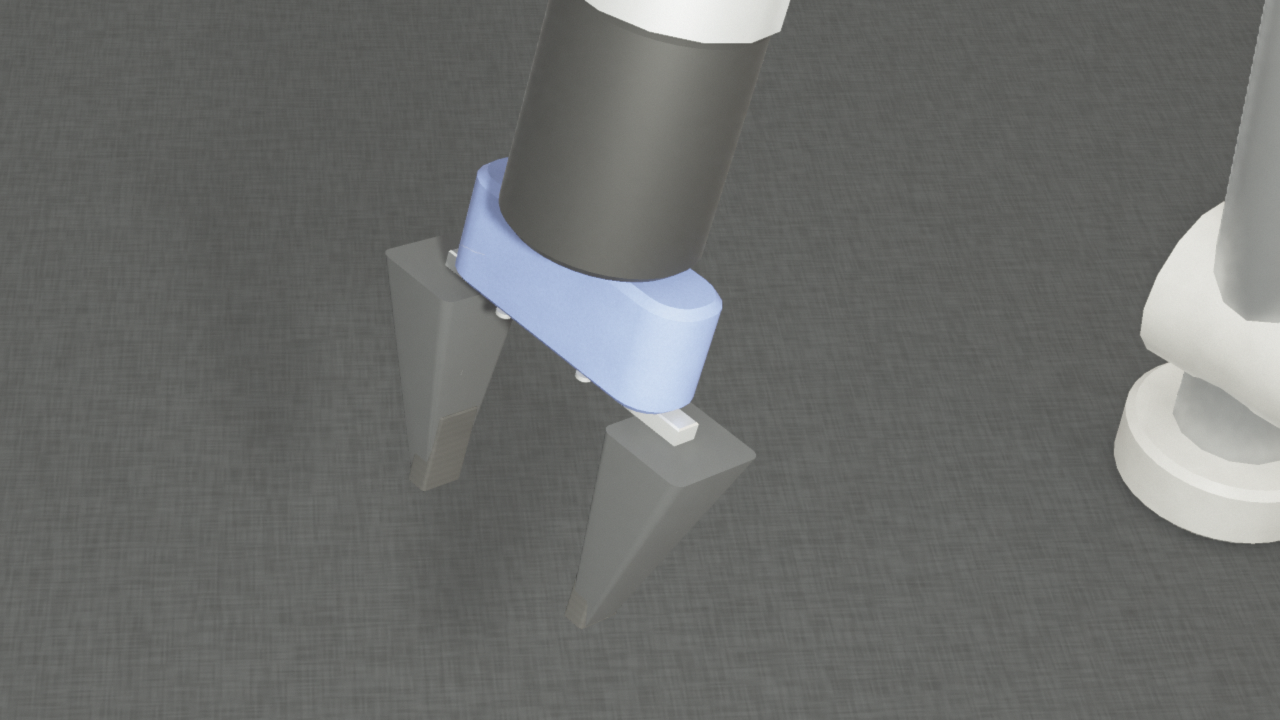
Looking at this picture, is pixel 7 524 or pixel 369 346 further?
pixel 369 346

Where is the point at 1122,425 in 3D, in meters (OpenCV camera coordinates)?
(0.241, 0.033, 1.154)

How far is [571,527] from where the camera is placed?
3.598 feet

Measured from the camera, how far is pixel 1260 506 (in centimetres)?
110.8

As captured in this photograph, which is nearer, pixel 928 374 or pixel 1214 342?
pixel 1214 342

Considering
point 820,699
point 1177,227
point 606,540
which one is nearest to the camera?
point 606,540

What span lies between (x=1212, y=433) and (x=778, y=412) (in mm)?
214

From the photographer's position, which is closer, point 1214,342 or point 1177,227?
point 1214,342

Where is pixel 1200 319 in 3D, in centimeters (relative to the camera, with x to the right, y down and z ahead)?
(26.3, -1.9, 108.4)

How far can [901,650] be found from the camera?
3.454ft

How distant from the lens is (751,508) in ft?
3.667

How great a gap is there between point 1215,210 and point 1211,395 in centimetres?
8.9

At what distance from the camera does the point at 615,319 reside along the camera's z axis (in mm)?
626

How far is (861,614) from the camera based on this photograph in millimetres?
1068

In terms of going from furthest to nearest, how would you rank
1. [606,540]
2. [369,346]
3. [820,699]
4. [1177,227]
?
[1177,227] → [369,346] → [820,699] → [606,540]

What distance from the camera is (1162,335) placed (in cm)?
110.4

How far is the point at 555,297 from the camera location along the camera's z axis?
0.641 metres

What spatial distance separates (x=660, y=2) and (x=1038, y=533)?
60.6 centimetres

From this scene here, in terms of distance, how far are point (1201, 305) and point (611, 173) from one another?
21.76 inches

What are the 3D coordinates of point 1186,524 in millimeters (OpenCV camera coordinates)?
(266, 80, 1125)

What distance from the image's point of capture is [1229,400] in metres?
1.102

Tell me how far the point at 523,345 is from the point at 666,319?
58.6 centimetres

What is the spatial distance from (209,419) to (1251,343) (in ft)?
1.639
